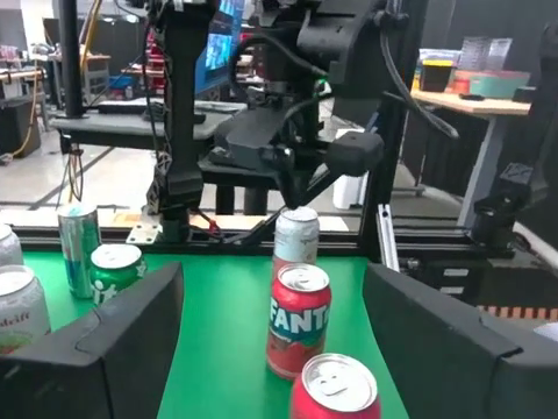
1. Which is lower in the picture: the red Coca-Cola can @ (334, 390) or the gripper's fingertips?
the red Coca-Cola can @ (334, 390)
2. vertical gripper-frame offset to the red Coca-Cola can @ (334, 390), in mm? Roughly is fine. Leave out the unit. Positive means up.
-158
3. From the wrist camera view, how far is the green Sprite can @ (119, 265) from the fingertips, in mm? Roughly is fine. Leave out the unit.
337
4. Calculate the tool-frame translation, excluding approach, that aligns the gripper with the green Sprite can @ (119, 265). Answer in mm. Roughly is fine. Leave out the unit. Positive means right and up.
-144, -140
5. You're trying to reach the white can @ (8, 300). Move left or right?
left
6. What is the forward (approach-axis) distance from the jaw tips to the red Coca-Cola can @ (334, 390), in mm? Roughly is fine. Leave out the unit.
115
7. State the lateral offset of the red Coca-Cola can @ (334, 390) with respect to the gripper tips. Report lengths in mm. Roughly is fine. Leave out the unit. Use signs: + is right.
+57
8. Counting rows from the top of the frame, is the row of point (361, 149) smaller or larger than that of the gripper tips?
smaller
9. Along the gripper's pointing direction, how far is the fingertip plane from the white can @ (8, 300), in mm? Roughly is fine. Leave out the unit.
214
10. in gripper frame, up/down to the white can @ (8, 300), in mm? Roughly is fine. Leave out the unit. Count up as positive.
-148
